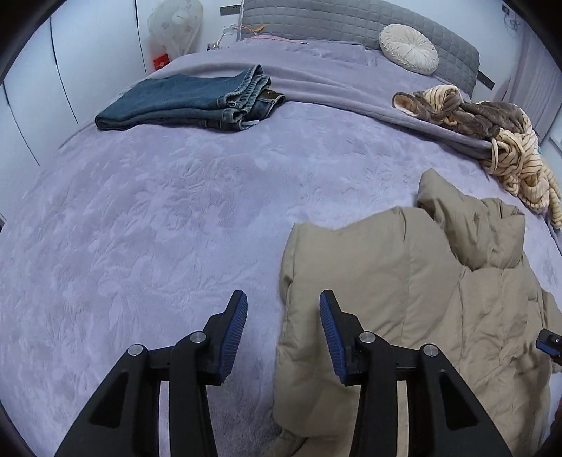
[request] What's the distance to the beige puffer jacket @ column 404, row 299 from the camera position?
[reply] 15.1 cm.
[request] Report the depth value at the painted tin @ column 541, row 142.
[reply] I don't see the painted tin anywhere in the frame.
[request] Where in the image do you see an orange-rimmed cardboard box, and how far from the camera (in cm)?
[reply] I don't see an orange-rimmed cardboard box.
